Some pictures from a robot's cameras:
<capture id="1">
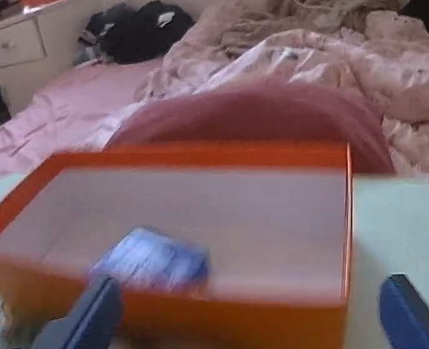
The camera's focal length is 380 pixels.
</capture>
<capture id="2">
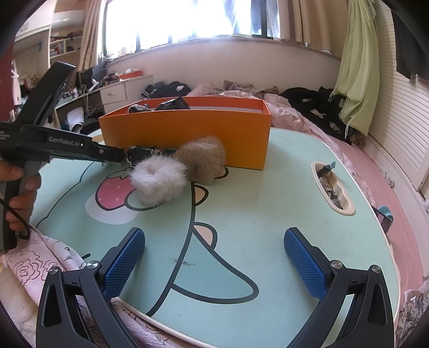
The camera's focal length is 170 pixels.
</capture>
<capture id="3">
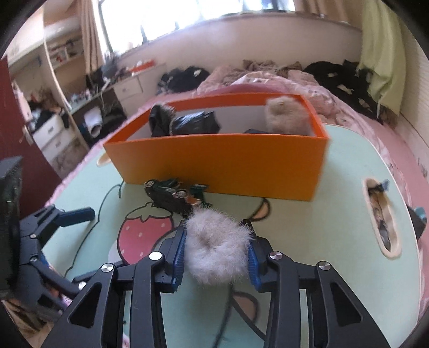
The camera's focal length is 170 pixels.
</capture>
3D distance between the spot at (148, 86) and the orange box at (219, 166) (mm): 1483
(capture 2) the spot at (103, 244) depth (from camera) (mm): 105
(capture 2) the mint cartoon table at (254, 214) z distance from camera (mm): 135
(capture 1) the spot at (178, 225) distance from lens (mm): 299
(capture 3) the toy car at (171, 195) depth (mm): 143
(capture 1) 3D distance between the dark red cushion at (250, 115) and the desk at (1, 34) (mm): 1447
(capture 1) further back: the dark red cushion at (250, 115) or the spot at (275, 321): dark red cushion at (250, 115)
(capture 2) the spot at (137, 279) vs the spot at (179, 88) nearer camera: spot at (137, 279)
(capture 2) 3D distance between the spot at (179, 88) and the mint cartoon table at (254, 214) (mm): 1425
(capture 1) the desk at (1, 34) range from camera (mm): 1343
